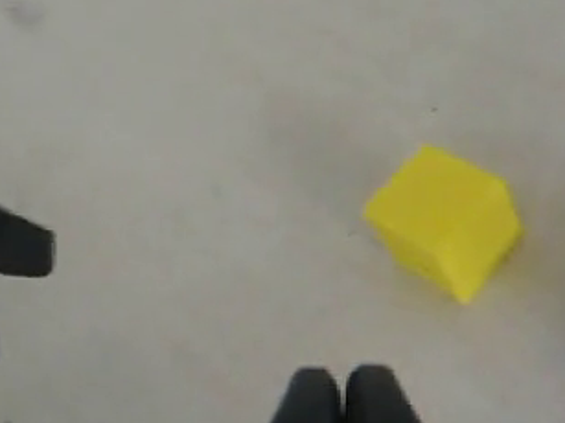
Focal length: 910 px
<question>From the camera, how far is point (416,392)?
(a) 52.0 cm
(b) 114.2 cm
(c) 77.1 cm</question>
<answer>a</answer>
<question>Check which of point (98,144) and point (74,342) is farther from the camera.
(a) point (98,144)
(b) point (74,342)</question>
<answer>a</answer>
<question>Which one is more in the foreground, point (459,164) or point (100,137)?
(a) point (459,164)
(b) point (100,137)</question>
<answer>a</answer>
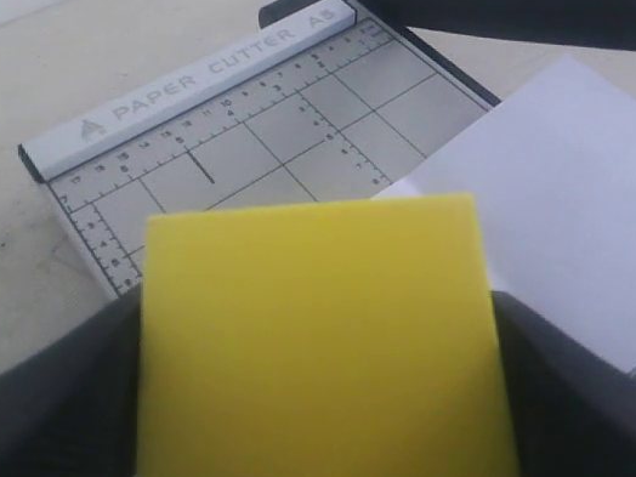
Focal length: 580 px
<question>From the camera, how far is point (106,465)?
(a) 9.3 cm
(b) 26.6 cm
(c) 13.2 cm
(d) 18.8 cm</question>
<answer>a</answer>
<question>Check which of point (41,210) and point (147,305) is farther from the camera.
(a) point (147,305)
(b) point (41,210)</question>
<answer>b</answer>
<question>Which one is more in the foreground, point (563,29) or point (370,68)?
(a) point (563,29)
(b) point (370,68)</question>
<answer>a</answer>
